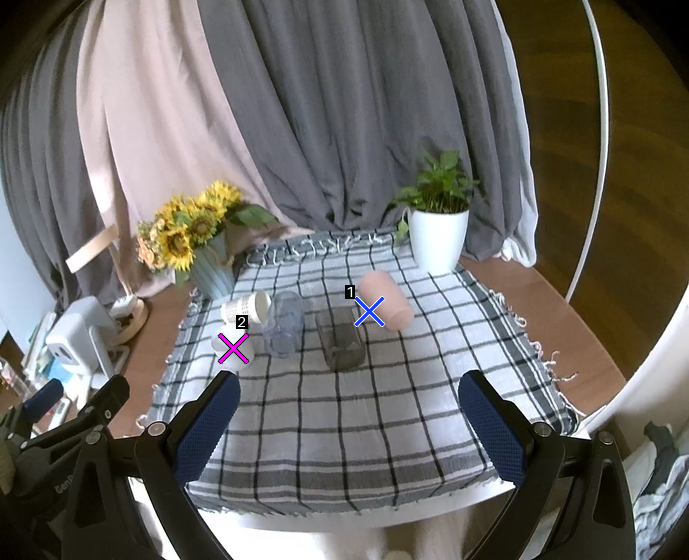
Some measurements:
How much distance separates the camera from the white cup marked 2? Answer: 0.397 m
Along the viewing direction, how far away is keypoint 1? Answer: 0.520 m
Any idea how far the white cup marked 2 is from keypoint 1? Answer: 0.264 m
